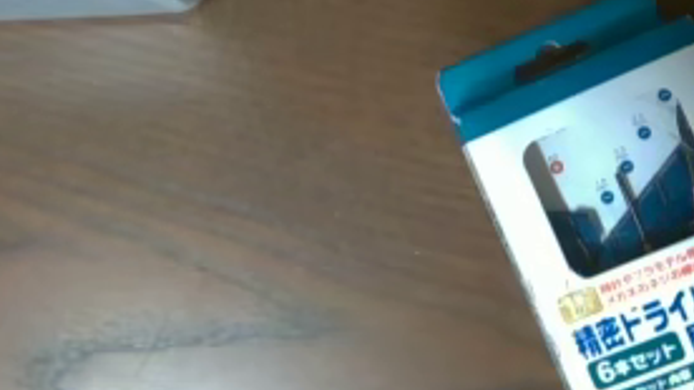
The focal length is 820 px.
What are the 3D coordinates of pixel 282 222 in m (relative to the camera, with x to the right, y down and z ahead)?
(-0.022, 0.010, 0.280)

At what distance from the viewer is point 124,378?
11.24 inches

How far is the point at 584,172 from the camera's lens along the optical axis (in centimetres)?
25.1

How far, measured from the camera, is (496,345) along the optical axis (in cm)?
27.4

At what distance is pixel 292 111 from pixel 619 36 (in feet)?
0.360

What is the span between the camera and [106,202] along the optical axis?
286mm

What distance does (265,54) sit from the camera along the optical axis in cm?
28.1

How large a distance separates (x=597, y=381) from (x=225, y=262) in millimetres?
128

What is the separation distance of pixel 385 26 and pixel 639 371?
13.7 centimetres

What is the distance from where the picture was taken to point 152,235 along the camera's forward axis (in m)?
0.284

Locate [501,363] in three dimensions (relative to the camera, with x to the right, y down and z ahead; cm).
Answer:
(5.2, 5.7, 27.3)

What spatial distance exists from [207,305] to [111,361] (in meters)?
0.041

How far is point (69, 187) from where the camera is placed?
0.287 m

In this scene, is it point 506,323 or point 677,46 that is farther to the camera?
point 506,323

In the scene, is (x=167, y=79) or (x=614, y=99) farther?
(x=167, y=79)

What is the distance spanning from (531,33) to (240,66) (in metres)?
0.098

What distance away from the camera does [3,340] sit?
290 mm

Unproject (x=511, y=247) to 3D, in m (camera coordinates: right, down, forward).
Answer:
(0.050, 0.016, 0.251)

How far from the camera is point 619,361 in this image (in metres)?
0.247

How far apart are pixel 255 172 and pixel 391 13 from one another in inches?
2.77
